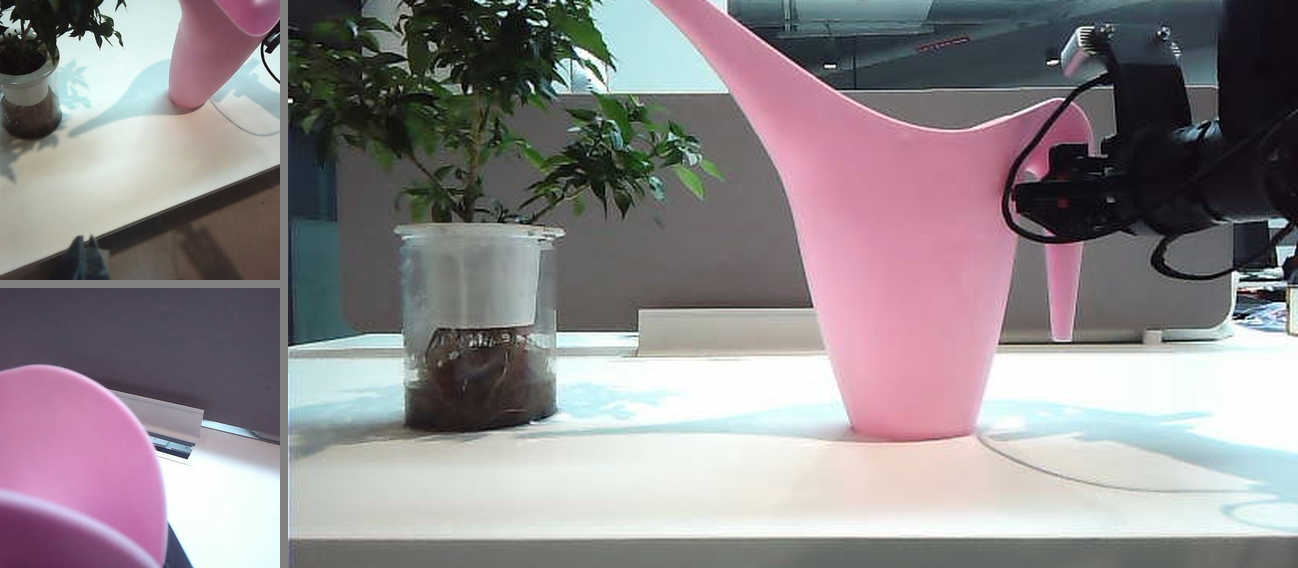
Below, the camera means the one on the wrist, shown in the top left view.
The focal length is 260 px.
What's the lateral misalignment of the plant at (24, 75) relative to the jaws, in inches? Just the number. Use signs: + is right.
-4.1
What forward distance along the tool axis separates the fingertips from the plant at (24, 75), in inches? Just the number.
10.7
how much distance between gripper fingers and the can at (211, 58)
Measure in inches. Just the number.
14.2
